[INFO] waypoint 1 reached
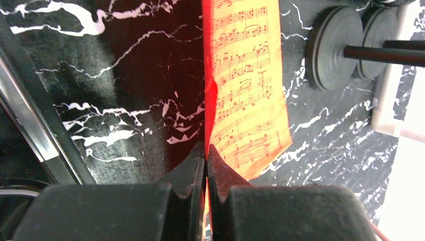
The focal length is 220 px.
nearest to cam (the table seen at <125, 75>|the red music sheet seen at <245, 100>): the table
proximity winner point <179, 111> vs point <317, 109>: point <179, 111>
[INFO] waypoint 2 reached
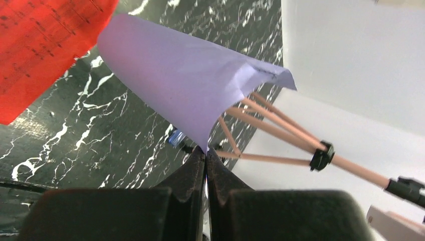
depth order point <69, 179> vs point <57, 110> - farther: point <69, 179>
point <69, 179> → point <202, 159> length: 12.4 inches
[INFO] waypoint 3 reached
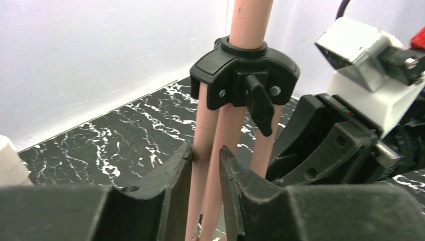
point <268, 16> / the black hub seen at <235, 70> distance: 1.2 inches
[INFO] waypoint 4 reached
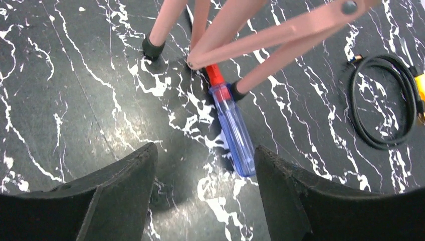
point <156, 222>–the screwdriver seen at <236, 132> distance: 4.4 inches
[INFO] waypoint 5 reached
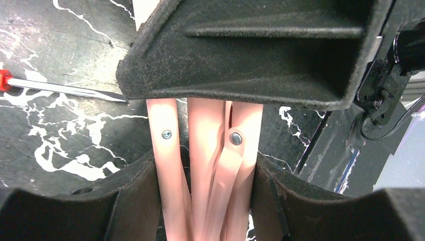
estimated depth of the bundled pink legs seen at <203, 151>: 3.9 inches
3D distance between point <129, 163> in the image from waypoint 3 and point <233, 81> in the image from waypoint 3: 15.7 inches
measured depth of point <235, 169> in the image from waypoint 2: 39.3 inches
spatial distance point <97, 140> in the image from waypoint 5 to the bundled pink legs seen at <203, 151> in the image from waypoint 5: 4.3 inches
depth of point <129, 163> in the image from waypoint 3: 18.0 inches
